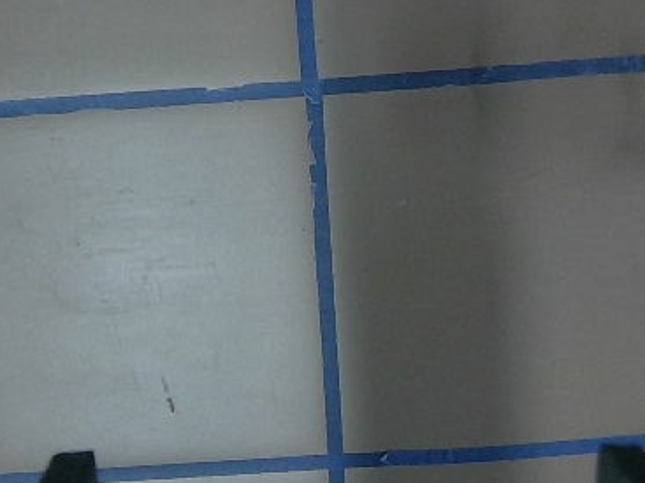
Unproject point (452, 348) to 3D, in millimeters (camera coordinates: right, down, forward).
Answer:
(81, 67, 525)

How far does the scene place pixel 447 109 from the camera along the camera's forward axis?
0.492 m

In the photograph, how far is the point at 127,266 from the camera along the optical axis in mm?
506

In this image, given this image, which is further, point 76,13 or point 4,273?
point 4,273

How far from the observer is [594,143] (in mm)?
498

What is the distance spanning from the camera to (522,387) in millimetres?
531

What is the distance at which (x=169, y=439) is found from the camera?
20.93 inches

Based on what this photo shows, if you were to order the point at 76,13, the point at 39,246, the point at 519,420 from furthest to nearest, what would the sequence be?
1. the point at 519,420
2. the point at 39,246
3. the point at 76,13

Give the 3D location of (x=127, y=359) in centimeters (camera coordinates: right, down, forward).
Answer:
(-12.4, 7.4, 51.9)

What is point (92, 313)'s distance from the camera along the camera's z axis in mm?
512

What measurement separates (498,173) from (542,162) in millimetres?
27

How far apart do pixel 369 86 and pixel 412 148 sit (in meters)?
0.045

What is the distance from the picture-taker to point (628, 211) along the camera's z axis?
50.8 cm

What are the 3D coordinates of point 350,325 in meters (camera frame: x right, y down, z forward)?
(0.017, 0.053, 0.519)

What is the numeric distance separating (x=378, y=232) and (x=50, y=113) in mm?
214

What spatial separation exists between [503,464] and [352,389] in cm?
10.9

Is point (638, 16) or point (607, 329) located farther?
point (607, 329)

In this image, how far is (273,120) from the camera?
0.489 m

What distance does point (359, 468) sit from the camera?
540mm

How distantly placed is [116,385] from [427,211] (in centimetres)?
22.5

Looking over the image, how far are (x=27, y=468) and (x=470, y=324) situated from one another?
0.982 ft

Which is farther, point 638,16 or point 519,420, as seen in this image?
point 519,420

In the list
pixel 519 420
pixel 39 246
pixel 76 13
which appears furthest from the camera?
pixel 519 420
